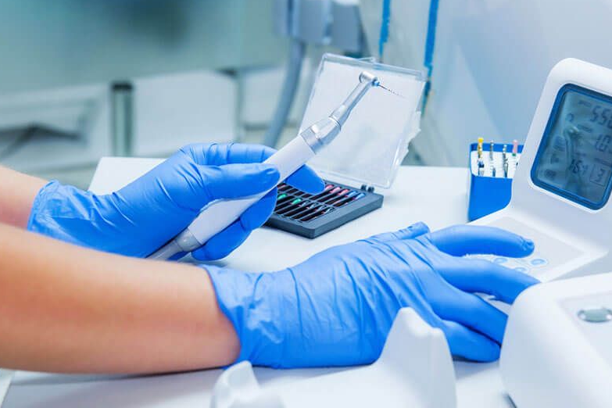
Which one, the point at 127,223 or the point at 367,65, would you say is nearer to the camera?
the point at 127,223

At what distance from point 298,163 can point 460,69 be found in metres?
0.49

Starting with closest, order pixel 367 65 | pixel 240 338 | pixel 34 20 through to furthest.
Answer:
1. pixel 240 338
2. pixel 367 65
3. pixel 34 20

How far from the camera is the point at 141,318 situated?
609 mm

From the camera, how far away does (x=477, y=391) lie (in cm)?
62

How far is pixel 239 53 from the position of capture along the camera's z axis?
2668 millimetres

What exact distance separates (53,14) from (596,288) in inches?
82.5

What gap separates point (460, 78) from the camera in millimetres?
1229

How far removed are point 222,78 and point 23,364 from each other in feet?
7.88

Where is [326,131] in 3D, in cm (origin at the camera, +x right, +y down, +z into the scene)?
(2, -7, 81)

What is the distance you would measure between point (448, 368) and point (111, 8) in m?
2.10

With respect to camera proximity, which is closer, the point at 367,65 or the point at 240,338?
the point at 240,338

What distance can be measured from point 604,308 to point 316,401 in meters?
0.22

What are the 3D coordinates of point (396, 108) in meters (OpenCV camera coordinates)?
(0.11, -0.12, 0.97)

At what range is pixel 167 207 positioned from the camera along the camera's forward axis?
2.70 feet

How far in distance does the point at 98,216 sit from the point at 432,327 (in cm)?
41

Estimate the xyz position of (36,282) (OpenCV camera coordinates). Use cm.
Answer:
(-19, 6, 57)

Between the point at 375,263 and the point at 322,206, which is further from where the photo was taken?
the point at 322,206

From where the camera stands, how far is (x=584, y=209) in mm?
720

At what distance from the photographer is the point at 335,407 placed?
577 millimetres

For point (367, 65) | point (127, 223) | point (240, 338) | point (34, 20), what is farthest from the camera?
point (34, 20)

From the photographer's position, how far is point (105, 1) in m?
2.41

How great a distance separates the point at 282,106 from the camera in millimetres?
2031
